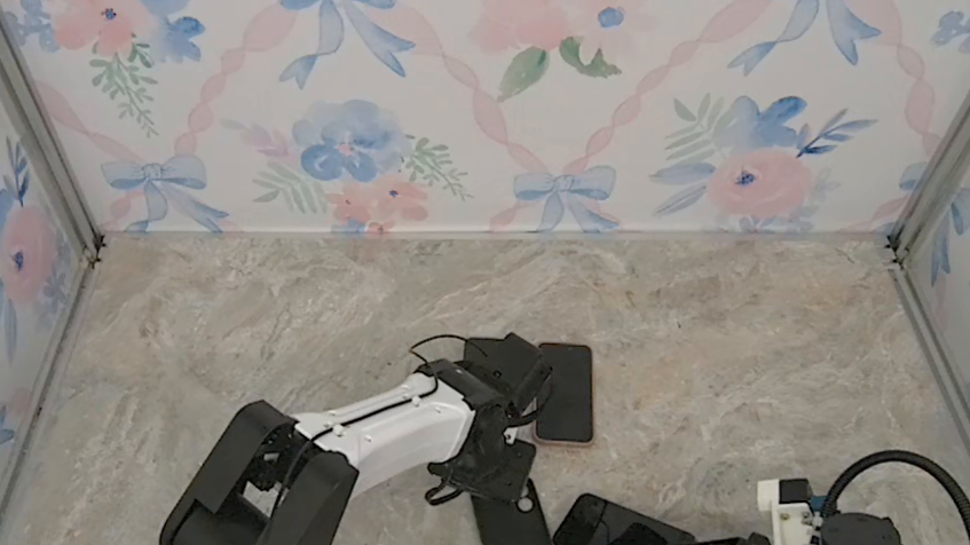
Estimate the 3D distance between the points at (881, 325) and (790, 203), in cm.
21.5
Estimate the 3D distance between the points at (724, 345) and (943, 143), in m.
0.401
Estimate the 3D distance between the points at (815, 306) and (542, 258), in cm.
37.7
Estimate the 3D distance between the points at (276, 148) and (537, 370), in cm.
54.0
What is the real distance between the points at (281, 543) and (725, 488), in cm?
61.0
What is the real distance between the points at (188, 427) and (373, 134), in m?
0.447
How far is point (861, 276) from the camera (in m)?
1.195
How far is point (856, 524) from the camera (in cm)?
67.6
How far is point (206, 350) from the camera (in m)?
1.114
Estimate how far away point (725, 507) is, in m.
0.971
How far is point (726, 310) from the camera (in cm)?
115.2
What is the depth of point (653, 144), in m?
1.155
